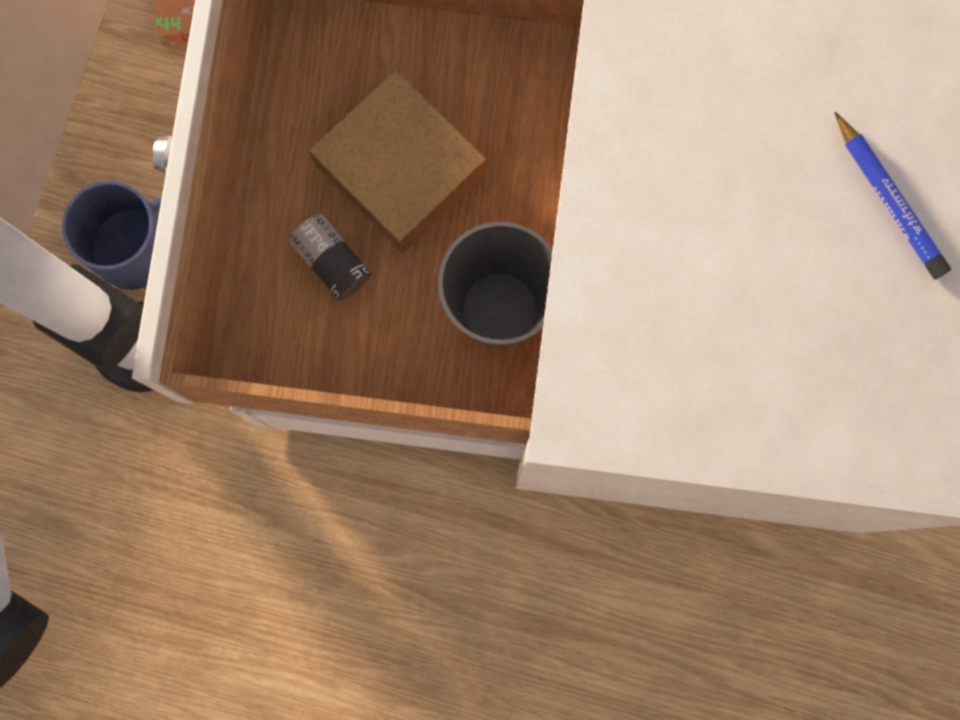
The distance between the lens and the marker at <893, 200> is 89.7cm.
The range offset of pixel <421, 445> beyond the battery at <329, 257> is 15.6cm.
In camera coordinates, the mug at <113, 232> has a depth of 124.1cm.
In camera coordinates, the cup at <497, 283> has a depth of 105.4cm.
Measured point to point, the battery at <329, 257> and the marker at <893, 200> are 41.2cm apart.
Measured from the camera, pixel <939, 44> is 92.6cm away.
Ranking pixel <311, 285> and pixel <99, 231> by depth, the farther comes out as pixel <99, 231>.
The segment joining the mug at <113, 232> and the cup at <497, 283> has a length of 40.1cm.
